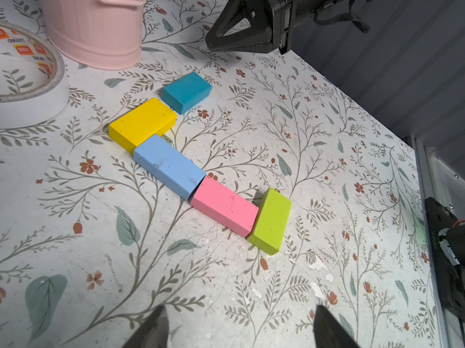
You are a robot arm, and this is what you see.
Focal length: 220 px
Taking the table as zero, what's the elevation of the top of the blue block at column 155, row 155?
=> 1.5 cm
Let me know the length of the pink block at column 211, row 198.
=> 6.0 cm
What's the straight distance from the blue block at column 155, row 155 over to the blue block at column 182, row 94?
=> 9.1 cm
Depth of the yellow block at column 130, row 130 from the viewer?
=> 20.1 cm
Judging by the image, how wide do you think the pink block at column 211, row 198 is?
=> 3.0 cm
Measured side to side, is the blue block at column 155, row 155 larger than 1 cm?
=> Yes
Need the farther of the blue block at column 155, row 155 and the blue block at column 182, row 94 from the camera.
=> The blue block at column 182, row 94
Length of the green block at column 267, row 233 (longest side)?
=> 6.0 cm
